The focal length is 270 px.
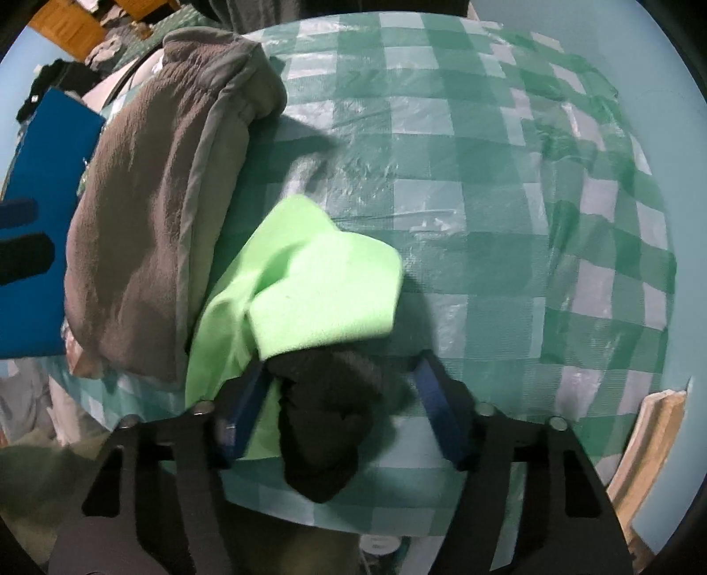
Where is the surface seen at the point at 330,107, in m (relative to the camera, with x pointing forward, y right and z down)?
(0.144, -0.007, -0.112)

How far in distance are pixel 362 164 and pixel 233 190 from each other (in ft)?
0.258

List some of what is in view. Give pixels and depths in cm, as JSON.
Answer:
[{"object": "lime cloth", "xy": [309, 283], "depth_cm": 10.0}, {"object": "brown garment", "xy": [150, 212], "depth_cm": 11.5}, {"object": "black sock", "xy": [329, 420], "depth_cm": 9.5}]

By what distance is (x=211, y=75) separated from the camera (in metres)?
0.090

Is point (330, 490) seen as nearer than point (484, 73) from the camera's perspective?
Yes

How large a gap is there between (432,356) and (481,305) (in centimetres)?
3.8

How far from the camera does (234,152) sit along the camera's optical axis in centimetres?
12.8

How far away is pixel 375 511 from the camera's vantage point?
0.390 ft

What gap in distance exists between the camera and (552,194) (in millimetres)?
113

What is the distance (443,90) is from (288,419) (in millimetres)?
198

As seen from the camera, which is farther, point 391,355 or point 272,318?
point 391,355

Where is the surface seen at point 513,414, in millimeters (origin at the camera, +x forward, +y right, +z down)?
(110, 89, 66)

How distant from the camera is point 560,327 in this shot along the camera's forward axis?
10.8 centimetres

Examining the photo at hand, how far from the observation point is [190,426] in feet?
0.207

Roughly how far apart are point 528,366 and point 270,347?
123 millimetres

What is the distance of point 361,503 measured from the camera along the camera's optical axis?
4.76 inches

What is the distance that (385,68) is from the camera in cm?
13.9

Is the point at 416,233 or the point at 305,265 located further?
the point at 416,233
